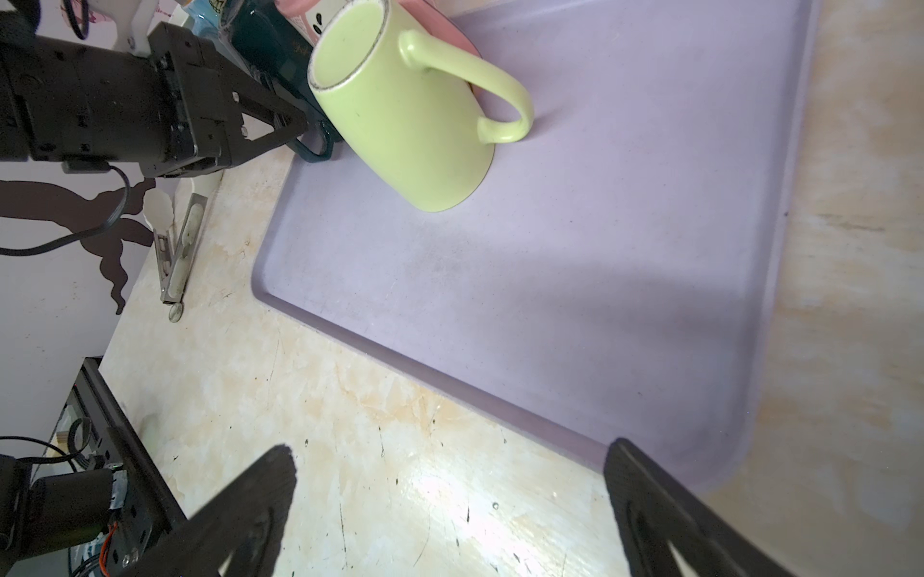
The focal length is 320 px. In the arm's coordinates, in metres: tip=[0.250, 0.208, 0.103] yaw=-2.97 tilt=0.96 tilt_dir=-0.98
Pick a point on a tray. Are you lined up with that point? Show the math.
Tray: at (550, 299)
Going straight down, the gripper lands at: (533, 444)
Gap right in the picture ≈ 0.014 m
Gap up in the picture ≈ 0.071 m
Picture right, in the arm's axes = (cos(yaw), sin(yaw)) = (cos(-2.97), sin(-2.97)) = (-0.985, -0.171)
Picture up, in the arm's axes = (-sin(yaw), cos(yaw)) = (0.171, -0.985)
Move = gap right × picture right + gap up × picture up = 0.014 × (-0.985, -0.171) + 0.071 × (0.171, -0.985) = (-0.002, -0.072) m
Target = tip + move = (0.250, 0.208) + (-0.002, -0.072) = (0.248, 0.136) m
Length of the move = √((-0.002)² + (-0.072)²) = 0.072 m
Lined up (within 0.02 m)? 0.072 ≥ 0.02, so no
